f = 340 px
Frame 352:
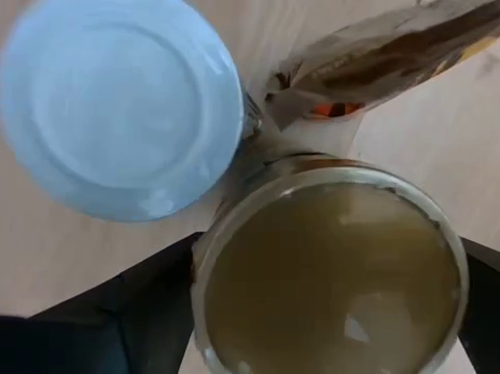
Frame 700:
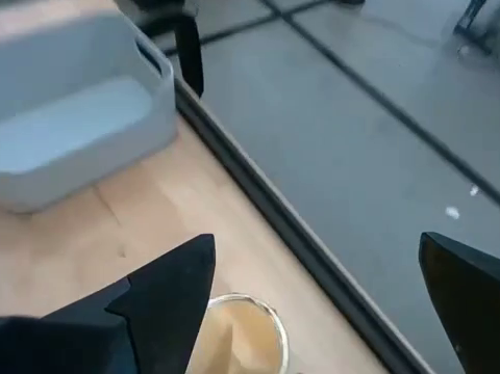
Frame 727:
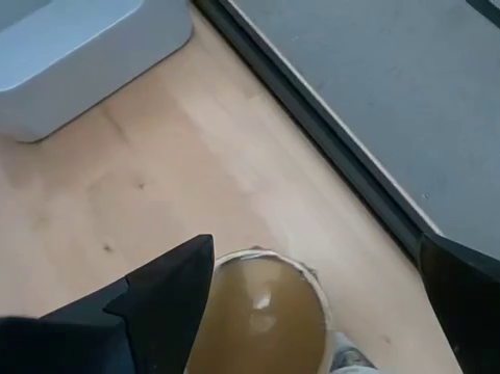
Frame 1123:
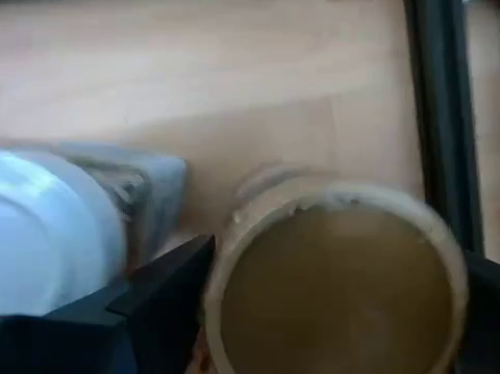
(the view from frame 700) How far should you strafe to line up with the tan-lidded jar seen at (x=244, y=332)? left: 3 centimeters
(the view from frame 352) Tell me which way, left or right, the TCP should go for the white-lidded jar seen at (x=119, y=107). left
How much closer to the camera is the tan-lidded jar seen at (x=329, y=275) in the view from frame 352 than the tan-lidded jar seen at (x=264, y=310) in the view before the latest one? 5 centimeters
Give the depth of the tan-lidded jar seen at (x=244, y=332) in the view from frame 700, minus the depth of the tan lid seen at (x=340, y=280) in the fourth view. 10 centimeters
